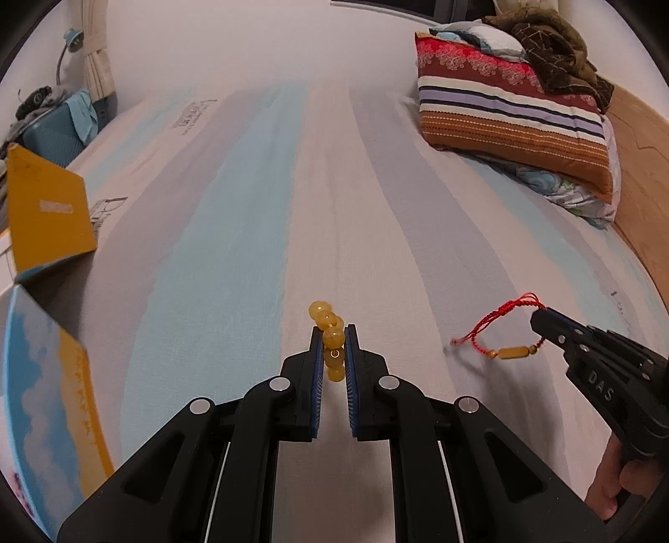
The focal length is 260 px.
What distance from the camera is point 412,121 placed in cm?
69.4

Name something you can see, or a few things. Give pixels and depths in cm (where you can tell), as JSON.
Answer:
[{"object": "yellow bead bracelet", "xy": [331, 337]}, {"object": "brown blanket", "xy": [552, 62]}, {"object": "striped sheet", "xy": [251, 233], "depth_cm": 30.7}, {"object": "gold tube bead", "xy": [512, 352]}, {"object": "open yellow box", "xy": [50, 217]}]

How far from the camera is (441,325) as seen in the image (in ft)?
0.786

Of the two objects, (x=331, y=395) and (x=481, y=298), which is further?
(x=481, y=298)

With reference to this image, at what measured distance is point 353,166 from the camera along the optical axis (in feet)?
1.518

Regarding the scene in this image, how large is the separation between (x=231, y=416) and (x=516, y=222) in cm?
54.8

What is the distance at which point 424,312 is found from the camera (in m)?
0.249

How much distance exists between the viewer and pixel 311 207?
35.6 centimetres

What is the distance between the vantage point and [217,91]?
727mm

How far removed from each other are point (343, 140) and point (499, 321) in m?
0.504

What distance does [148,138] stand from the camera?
53.2 cm

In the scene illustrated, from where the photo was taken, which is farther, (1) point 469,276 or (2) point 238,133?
(2) point 238,133

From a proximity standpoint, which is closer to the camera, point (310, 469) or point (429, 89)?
point (310, 469)

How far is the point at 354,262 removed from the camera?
28.9 cm

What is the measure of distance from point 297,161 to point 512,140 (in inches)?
22.29

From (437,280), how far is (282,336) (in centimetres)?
18.4

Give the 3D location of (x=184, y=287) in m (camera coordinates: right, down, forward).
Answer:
(-0.157, 0.014, 0.241)

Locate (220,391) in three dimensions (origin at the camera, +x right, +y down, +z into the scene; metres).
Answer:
(-0.091, 0.094, 0.178)
